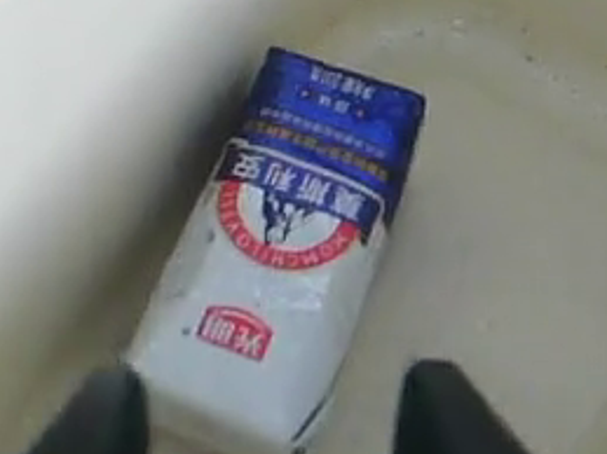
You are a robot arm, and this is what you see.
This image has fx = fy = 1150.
how far is it the spot at column 298, row 298 to the spot at column 83, row 410
Give it in mm. Digits only. Answer: 176
How far does the spot at column 69, row 244 lie from the point of view of this shot (mm)? Digits only. Answer: 261
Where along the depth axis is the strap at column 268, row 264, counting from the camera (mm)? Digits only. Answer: Not found.
Depth reading at the blue-and-white carton at column 282, row 256 (mm)? Digits only. Answer: 281
